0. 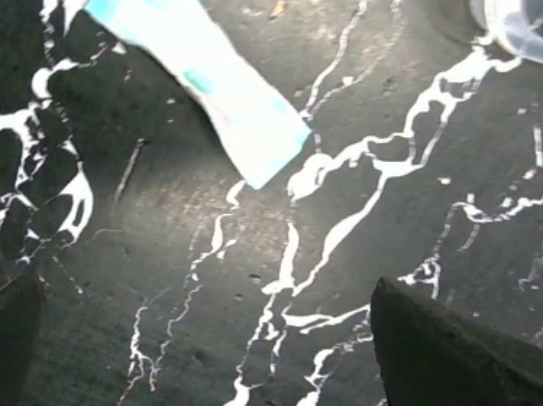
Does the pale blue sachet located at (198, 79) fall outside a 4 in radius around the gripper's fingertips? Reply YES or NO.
NO
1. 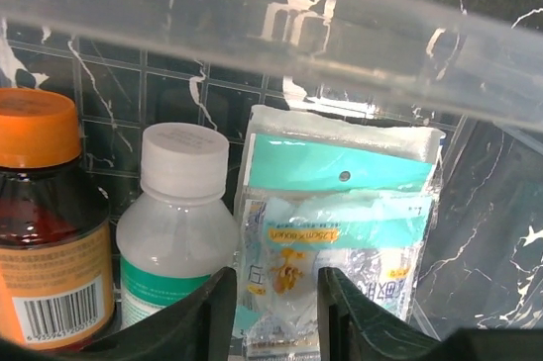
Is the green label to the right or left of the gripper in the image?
left
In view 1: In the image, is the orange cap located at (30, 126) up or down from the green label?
up
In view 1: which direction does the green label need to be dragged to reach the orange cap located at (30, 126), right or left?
left
